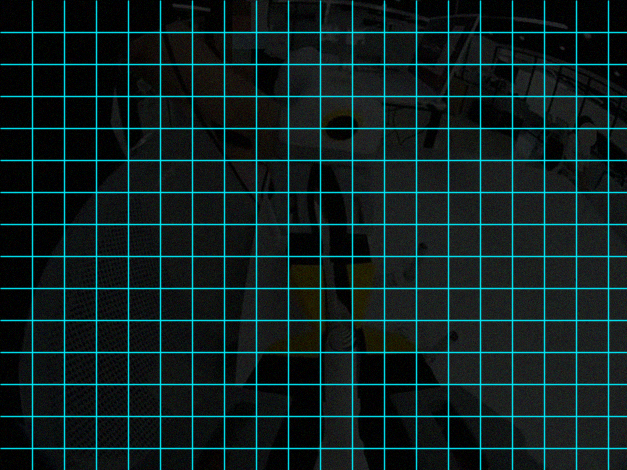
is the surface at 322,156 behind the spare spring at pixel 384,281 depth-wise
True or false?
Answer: false
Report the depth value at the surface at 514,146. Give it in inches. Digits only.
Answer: 122.9
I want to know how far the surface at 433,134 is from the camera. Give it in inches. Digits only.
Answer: 26.7
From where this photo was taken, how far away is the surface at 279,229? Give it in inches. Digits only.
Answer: 6.6
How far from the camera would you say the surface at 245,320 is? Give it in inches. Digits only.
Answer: 10.0
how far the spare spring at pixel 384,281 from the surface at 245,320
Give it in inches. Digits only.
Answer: 6.7
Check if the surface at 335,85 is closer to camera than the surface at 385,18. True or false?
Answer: true
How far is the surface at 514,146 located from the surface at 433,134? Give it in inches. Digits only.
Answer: 165.2
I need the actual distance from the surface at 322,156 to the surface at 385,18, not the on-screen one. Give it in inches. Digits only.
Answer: 212.5
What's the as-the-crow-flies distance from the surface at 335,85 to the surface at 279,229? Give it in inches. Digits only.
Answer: 4.1
